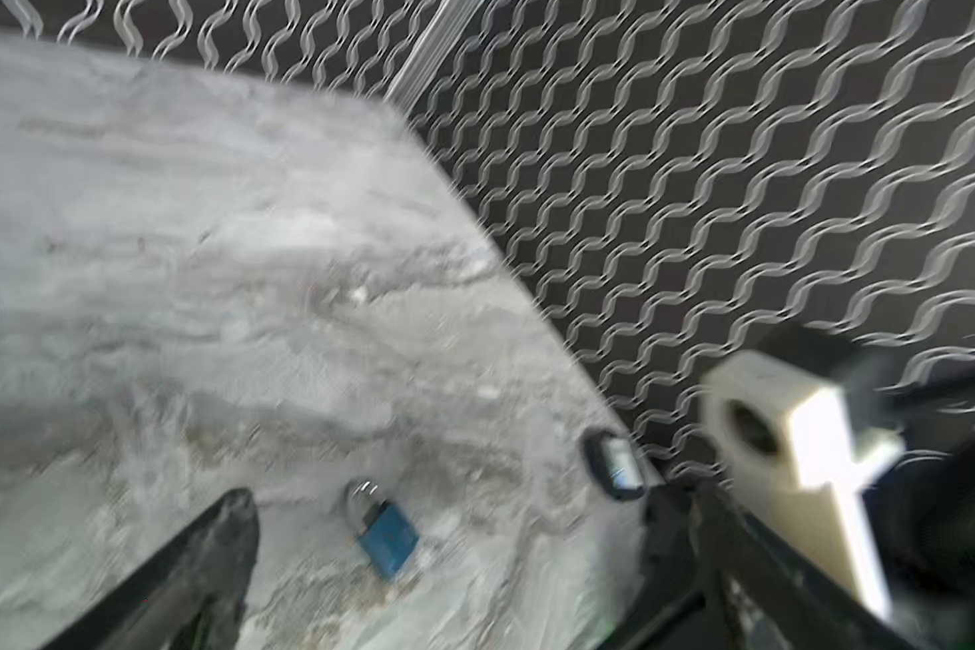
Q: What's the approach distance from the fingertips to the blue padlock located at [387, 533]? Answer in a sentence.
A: The forward offset of the blue padlock located at [387, 533] from the gripper's fingertips along the gripper's pointing direction is 5.9 inches.
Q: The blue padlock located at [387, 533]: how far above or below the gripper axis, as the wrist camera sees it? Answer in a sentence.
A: In the tool frame, the up-or-down offset from the tool line to the blue padlock located at [387, 533] is 9.0 inches down.
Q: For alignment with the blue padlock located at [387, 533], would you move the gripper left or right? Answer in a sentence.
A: With respect to the fingers, the blue padlock located at [387, 533] is located on the left.
